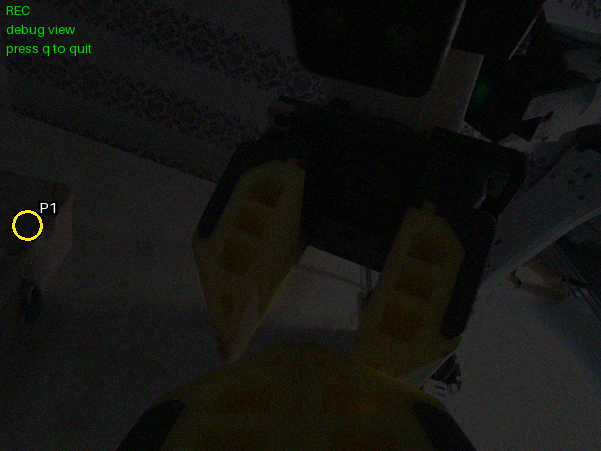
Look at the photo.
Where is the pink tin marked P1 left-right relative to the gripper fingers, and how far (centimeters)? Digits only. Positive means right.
-26.7

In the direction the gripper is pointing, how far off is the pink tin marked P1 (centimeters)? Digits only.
25.5

